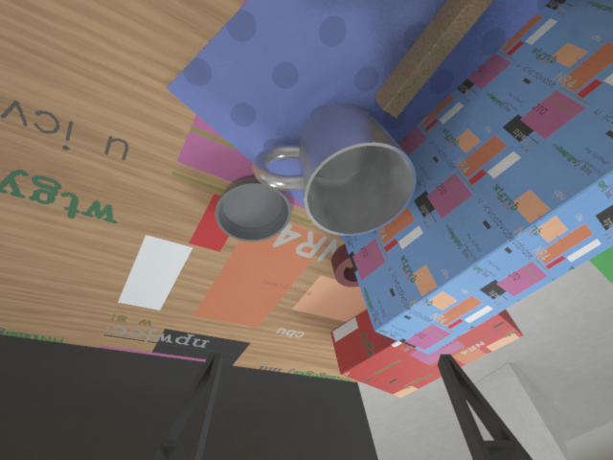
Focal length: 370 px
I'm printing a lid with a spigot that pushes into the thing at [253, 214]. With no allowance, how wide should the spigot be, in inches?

2.2 inches

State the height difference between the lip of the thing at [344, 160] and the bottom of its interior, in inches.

2.4 inches

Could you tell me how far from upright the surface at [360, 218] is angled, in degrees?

3 degrees

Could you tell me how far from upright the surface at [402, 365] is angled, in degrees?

90 degrees

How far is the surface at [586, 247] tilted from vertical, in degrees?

90 degrees

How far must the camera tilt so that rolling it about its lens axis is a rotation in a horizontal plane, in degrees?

43 degrees

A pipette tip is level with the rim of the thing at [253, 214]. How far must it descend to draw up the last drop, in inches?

0.5 inches

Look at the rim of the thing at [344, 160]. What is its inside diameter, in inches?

2.8 inches

